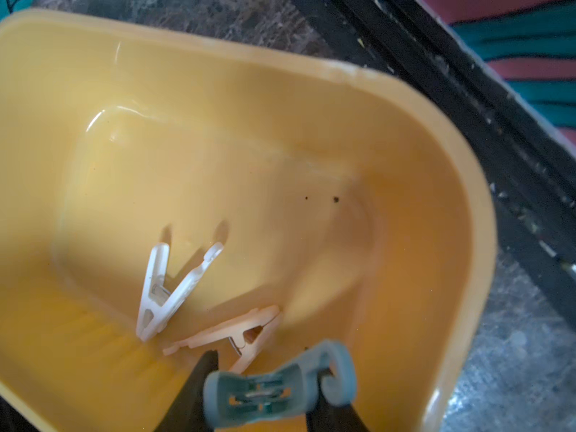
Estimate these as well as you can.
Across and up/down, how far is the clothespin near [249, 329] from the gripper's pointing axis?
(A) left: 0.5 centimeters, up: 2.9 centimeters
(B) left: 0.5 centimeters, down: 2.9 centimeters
(B)

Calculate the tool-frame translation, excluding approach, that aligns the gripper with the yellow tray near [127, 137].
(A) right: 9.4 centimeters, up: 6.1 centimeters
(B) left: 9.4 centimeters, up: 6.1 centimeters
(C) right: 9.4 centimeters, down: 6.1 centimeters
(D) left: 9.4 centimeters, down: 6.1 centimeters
(B)

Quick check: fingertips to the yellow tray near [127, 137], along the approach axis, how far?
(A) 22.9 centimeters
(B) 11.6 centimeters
(B)

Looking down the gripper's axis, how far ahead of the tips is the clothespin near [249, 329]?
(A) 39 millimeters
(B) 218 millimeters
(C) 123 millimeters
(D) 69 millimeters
(A)

